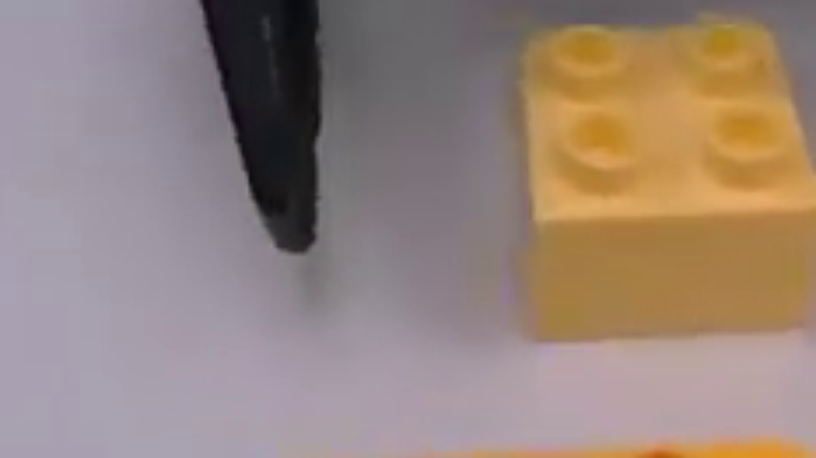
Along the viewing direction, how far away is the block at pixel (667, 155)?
15.5cm

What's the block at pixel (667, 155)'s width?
3.2cm

